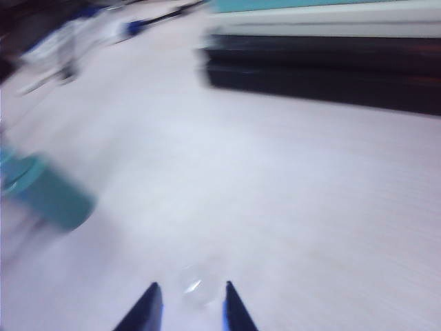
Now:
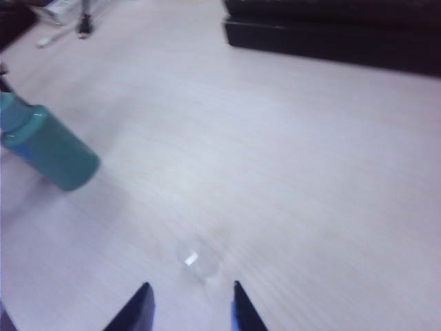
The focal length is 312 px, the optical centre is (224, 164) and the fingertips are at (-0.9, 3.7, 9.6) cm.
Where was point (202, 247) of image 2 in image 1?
[200, 274]
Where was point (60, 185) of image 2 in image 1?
[60, 226]
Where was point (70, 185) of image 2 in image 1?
[69, 225]
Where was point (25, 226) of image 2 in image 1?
[26, 267]
